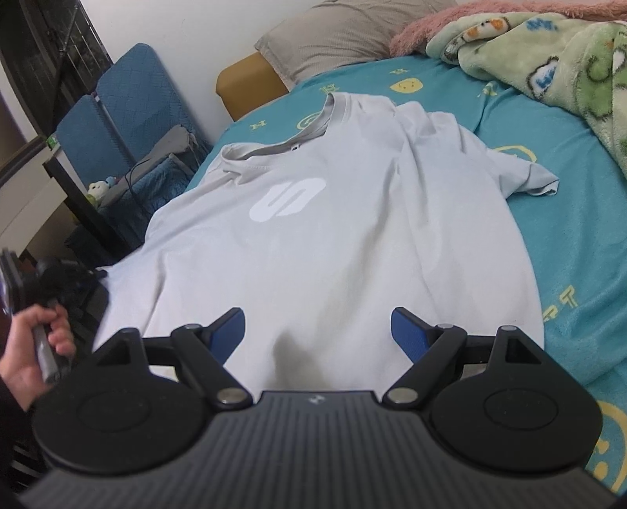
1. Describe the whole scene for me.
A white short-sleeved shirt is spread out on a bed with a teal patterned sheet, with a pillow and fuzzy blankets at the far end. A black gripper with blue pads is in the foreground, and a hand holding a device is at the left edge. Blue chairs stand against the wall in the background.
2. depth from camera for the T-shirt located at (333, 219)
[inches]
Depth: 10.2 inches.
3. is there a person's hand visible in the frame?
Yes, at the left edge.
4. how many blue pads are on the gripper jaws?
Two.
